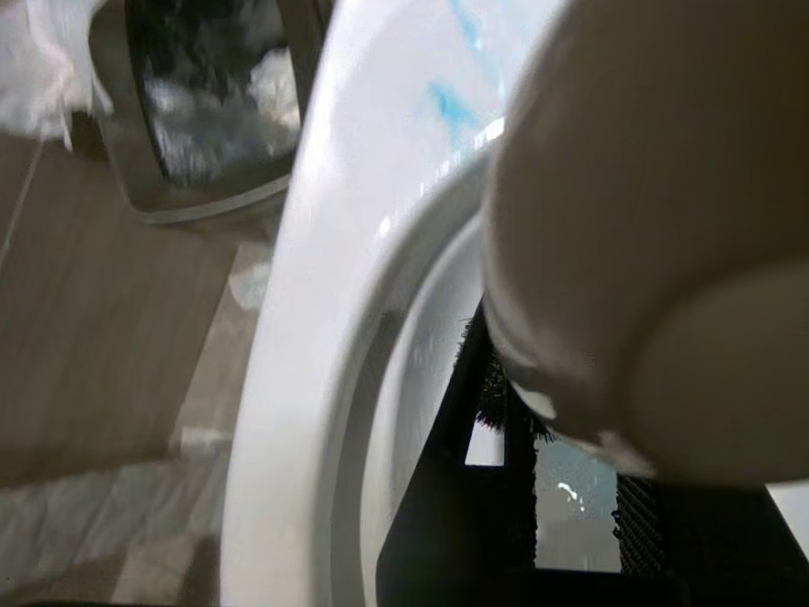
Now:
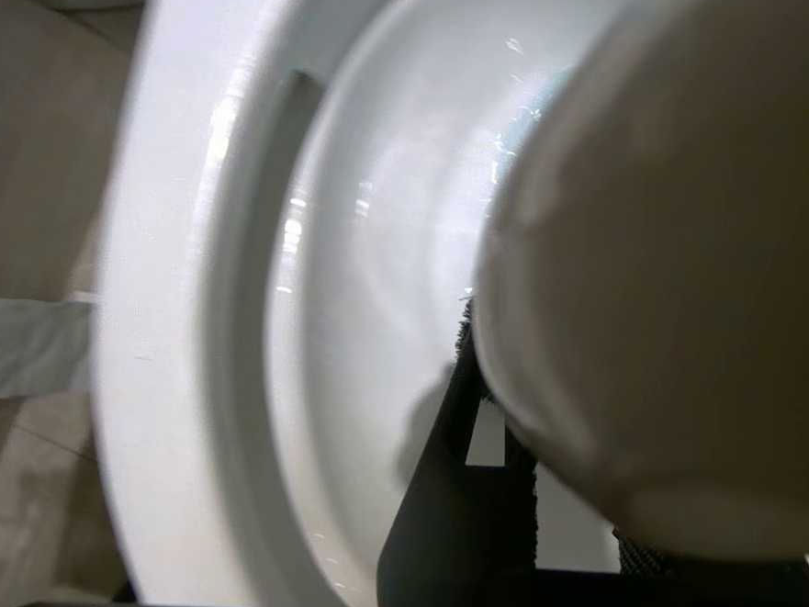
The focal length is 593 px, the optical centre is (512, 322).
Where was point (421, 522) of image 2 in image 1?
on the gripper
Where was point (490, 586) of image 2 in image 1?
on the gripper
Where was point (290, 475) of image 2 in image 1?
out of view
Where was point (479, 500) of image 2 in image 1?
on the gripper
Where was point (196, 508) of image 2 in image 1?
out of view
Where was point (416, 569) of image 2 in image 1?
on the gripper
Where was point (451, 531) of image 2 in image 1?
on the gripper
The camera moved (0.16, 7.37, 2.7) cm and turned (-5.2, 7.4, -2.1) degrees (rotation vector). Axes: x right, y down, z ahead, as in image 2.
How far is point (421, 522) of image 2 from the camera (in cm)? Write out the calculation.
Match in image 1: it moves with the camera, so can't triangulate
Depth by eye ≈ 7.8 cm
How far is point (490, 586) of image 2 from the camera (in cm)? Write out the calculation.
Match in image 1: it moves with the camera, so can't triangulate
Depth by eye ≈ 7.1 cm
